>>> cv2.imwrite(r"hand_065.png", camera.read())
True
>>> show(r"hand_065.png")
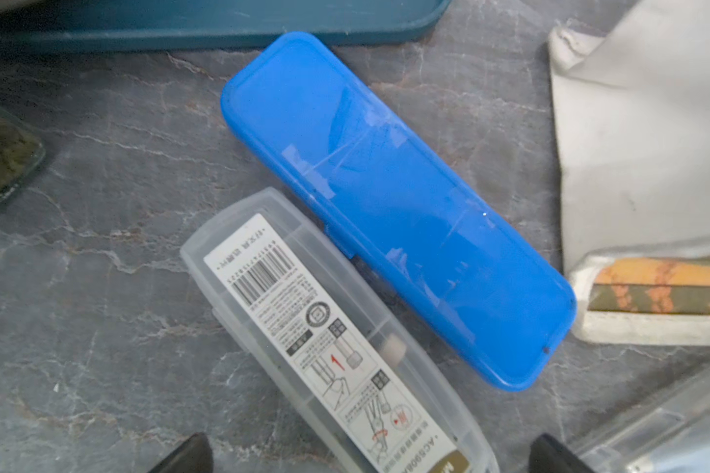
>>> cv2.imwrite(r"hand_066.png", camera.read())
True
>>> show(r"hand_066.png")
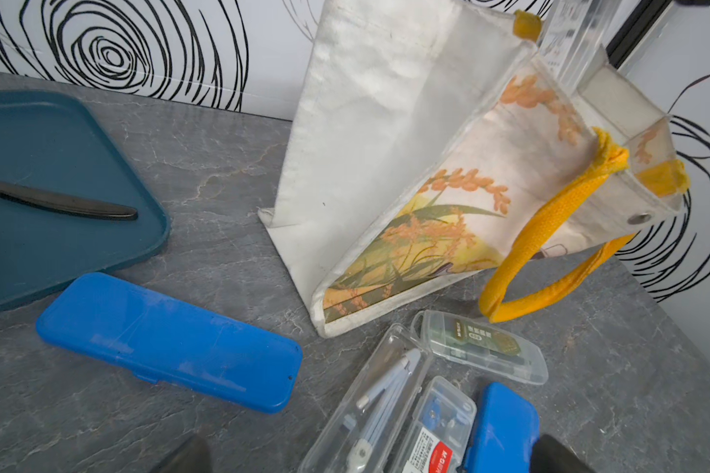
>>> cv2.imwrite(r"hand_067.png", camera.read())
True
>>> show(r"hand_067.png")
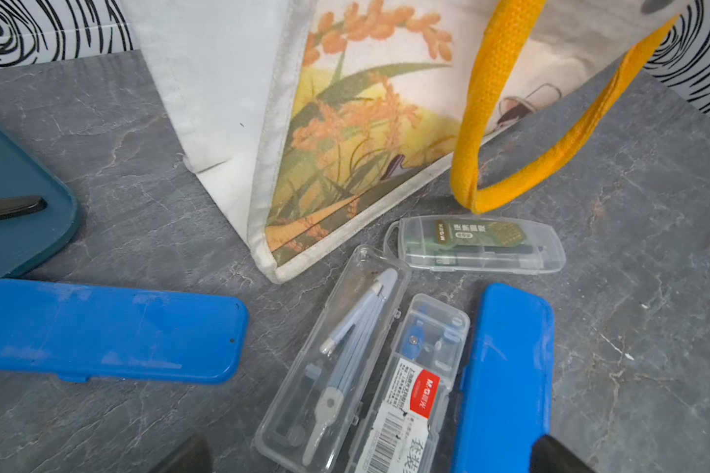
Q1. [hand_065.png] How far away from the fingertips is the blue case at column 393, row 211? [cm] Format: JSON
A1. {"value_cm": 7.5}

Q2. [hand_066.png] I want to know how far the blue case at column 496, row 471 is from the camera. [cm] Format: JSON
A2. {"value_cm": 24.1}

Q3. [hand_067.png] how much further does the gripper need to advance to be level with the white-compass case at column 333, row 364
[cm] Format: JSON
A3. {"value_cm": 9.2}

